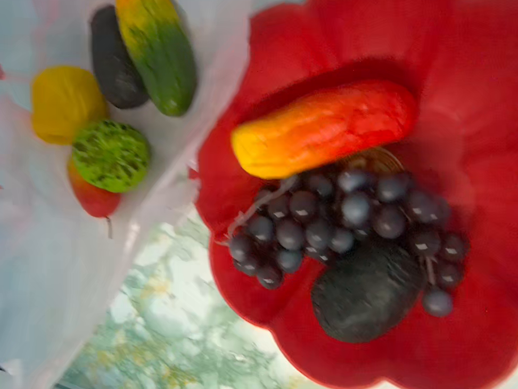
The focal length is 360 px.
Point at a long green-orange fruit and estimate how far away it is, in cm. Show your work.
Pixel: (150, 27)
Endpoints: (131, 58), (186, 35)
Size in the image = sqrt((186 - 131)^2 + (58 - 35)^2) = 60 px
Physical size ≈ 5.0 cm
Depth = focal length * physical size / size in the image = 360 * 5.0 / 60 = 30.0 cm
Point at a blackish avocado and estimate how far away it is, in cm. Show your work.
Pixel: (367, 289)
Endpoints: (322, 326), (414, 256)
Size in the image = sqrt((414 - 322)^2 + (326 - 256)^2) = 116 px
Physical size ≈ 7.1 cm
Depth = focal length * physical size / size in the image = 360 * 7.1 / 116 = 22.0 cm
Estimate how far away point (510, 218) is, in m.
0.20
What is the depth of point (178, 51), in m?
0.30
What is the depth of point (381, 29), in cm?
21.3
